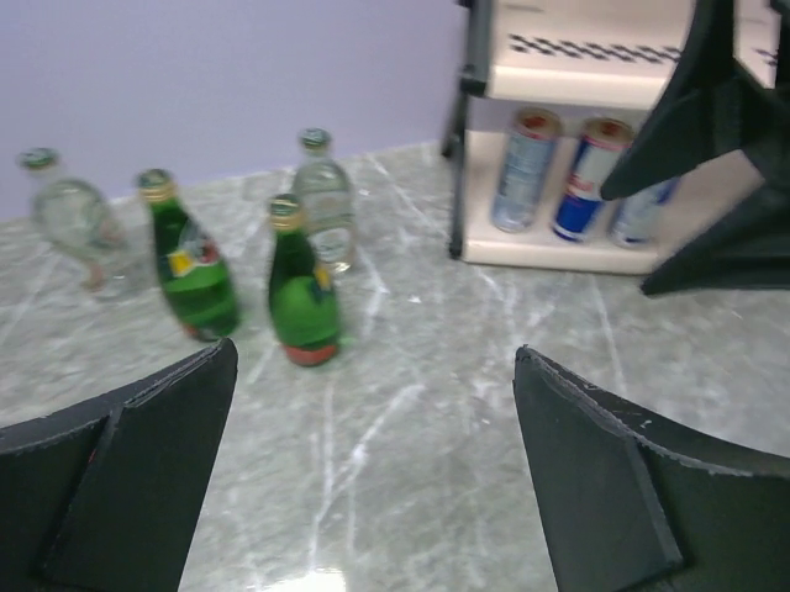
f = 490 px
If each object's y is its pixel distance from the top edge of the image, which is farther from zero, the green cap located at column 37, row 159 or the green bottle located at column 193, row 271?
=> The green bottle
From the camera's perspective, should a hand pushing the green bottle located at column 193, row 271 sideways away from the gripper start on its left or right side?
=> Right
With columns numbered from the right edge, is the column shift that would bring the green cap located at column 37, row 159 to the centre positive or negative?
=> Negative
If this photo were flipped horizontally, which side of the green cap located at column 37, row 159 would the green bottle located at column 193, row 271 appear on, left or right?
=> Left
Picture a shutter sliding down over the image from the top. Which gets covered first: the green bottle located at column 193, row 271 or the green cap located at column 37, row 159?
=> The green cap
